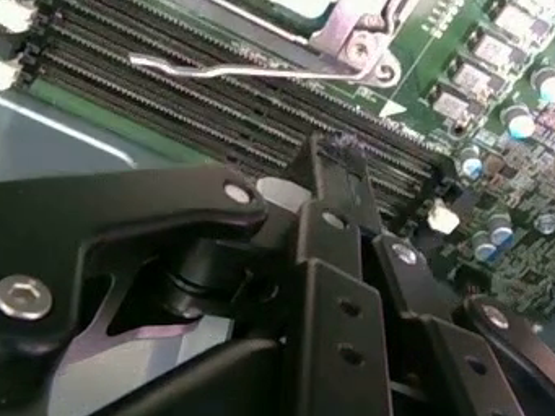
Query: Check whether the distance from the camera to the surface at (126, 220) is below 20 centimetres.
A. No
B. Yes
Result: B
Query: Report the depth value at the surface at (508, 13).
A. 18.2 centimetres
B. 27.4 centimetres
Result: A
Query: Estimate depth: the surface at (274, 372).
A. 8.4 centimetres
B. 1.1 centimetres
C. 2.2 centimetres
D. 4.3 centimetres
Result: A
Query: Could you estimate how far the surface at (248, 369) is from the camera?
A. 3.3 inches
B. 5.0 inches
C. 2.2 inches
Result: A
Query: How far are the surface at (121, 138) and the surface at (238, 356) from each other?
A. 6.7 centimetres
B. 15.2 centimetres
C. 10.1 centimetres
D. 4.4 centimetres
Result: B
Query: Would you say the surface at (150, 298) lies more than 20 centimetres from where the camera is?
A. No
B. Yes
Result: A
